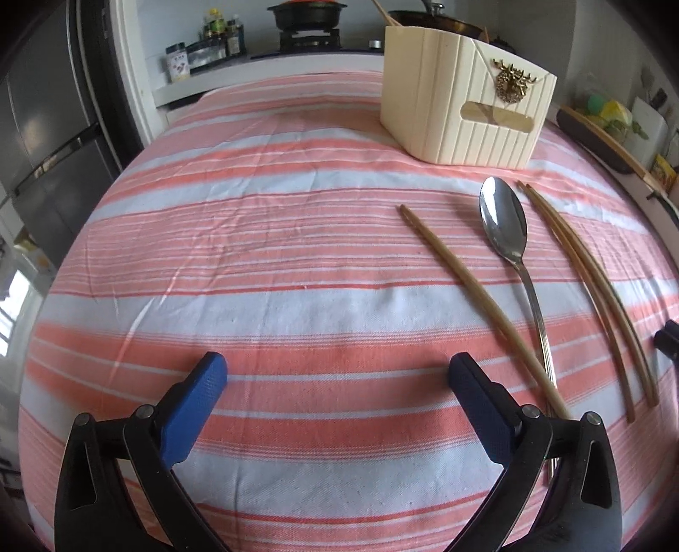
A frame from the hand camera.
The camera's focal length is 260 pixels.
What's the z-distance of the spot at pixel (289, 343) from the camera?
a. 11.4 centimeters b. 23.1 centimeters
a
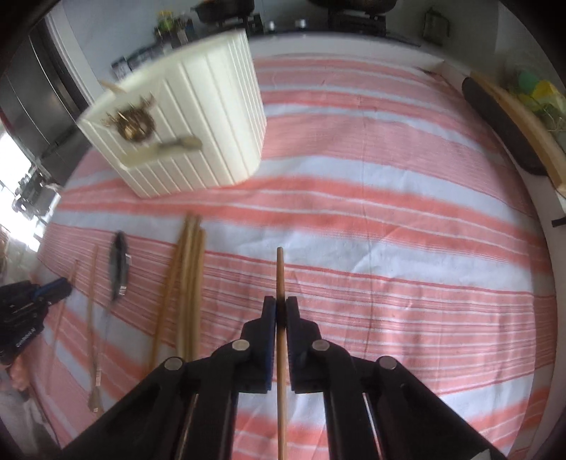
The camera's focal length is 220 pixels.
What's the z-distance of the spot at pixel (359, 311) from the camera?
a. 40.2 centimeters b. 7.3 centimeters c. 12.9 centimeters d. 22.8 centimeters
c
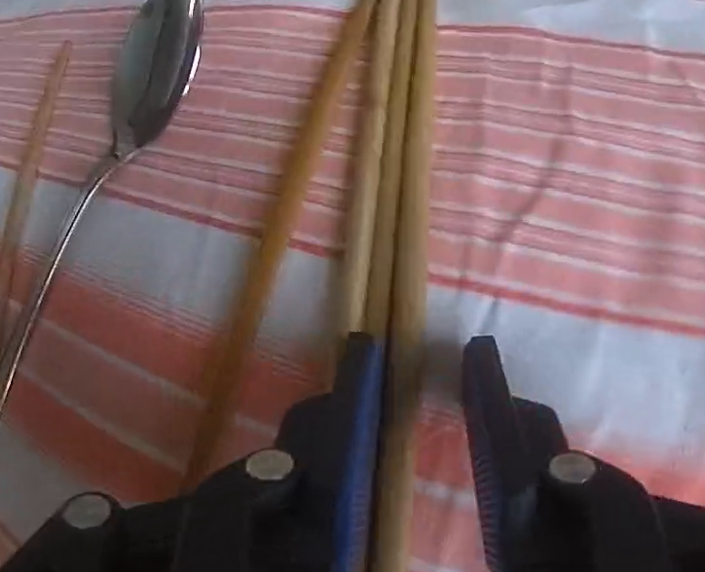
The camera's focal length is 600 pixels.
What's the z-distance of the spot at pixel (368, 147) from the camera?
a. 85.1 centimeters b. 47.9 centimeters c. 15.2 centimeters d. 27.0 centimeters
c
